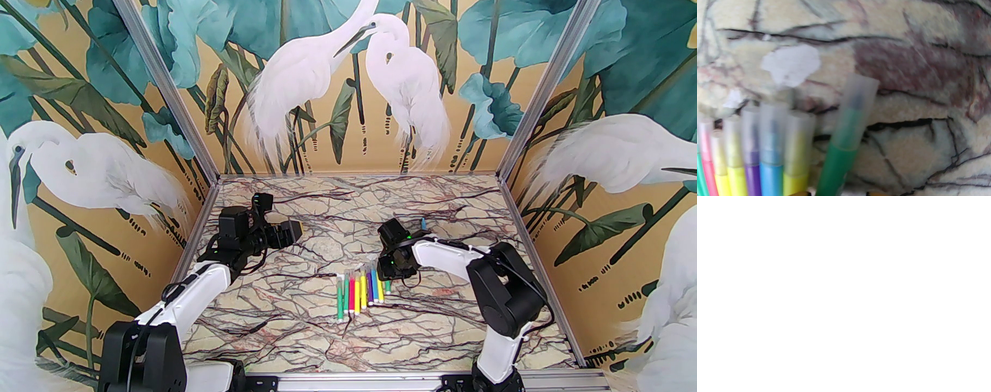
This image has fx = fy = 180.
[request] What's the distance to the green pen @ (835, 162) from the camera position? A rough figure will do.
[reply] Approximately 8 centimetres
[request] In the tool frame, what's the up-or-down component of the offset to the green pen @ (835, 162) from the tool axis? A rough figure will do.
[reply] 2 centimetres up
